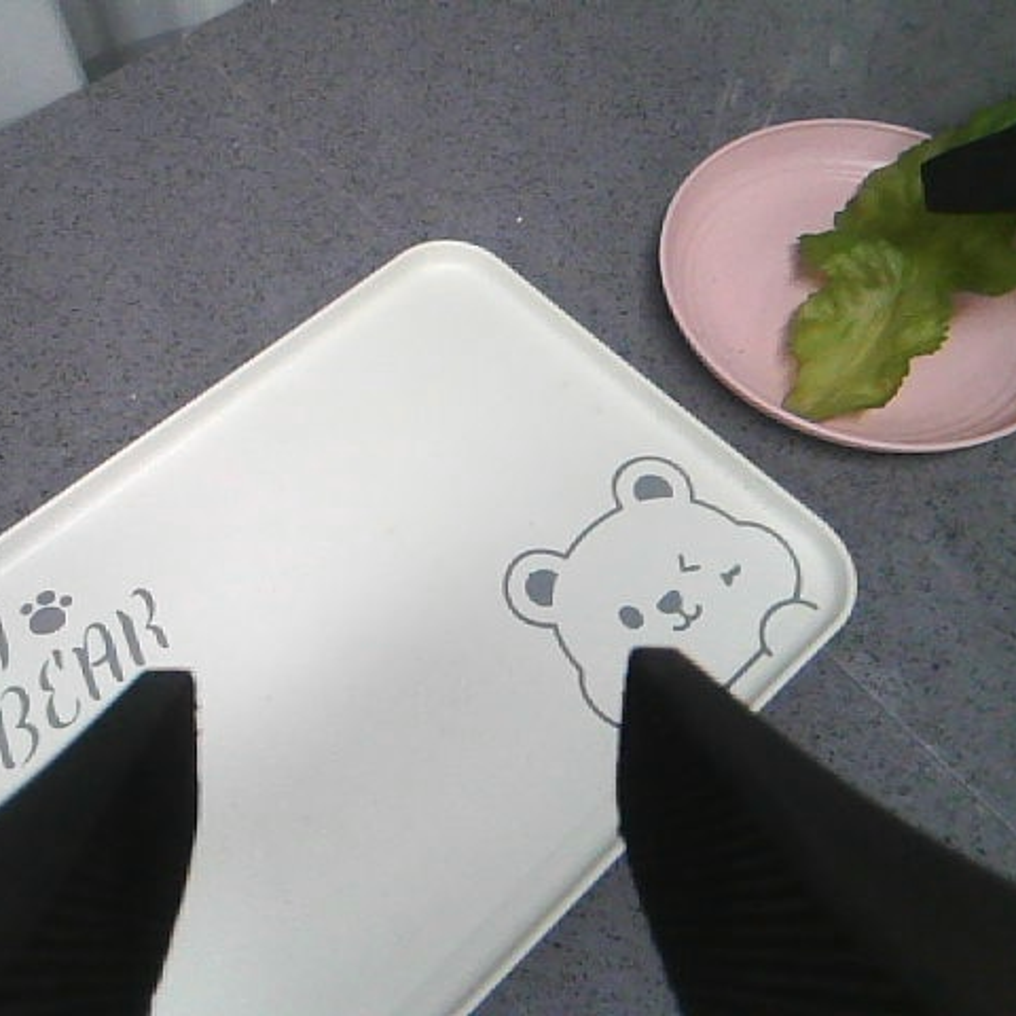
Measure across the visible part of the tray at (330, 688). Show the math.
Actual size ≈ 25.9 cm
Edges: (150, 435), (519, 954)
Size in the image = sqrt((519 - 150)^2 + (954 - 435)^2) = 637 px
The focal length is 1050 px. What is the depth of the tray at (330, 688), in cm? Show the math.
Distance = focal length * actual size / size in the image = 1050 * 25.9 / 637 = 42.7 cm
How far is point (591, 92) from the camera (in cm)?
58.6
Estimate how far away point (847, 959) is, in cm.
6.7
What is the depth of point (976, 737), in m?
0.409
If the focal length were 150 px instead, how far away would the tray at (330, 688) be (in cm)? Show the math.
Distance = focal length * actual size / size in the image = 150 * 25.9 / 637 = 6.1 cm
